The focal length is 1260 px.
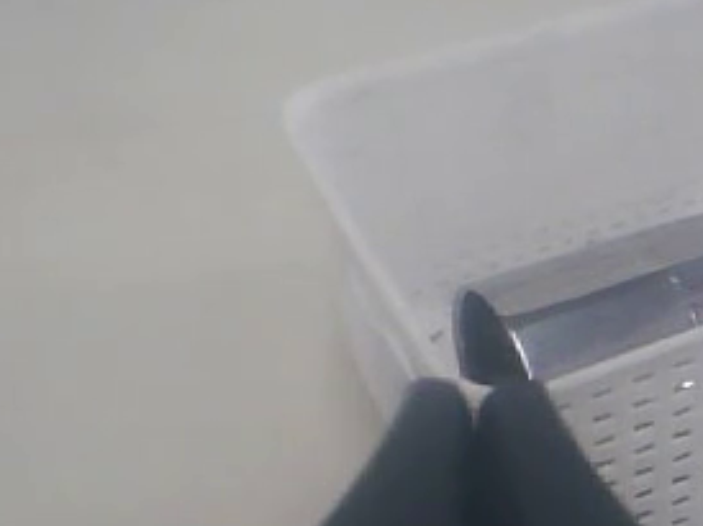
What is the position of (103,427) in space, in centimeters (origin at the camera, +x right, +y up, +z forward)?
(-7.4, -4.9, 40.0)

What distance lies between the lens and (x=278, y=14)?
0.614 m

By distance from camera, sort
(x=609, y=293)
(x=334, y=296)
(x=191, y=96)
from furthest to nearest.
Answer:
(x=191, y=96), (x=334, y=296), (x=609, y=293)

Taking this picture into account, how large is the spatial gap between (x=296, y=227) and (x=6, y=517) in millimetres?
147

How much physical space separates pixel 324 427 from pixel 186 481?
0.042 m

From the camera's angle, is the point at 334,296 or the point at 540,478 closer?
the point at 540,478

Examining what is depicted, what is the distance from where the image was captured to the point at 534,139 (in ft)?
1.331

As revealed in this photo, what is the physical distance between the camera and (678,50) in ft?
1.326

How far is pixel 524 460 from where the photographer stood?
0.096 m

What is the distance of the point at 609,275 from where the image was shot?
1.182ft

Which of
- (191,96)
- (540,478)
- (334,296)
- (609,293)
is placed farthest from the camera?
(191,96)

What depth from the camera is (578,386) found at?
26.0 cm

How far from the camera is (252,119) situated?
0.536 m

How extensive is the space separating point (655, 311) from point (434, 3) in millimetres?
296

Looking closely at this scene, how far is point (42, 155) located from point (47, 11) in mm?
139

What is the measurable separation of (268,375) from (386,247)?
0.055 meters

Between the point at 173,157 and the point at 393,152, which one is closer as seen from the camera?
the point at 393,152

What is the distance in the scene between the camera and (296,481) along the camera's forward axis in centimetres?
37.2

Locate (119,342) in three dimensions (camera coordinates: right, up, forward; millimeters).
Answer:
(-76, -26, 431)

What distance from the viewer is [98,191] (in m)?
0.505

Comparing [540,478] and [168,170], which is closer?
[540,478]

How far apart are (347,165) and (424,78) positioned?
3.5cm

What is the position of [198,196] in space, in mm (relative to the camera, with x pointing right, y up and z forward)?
(-58, 26, 495)
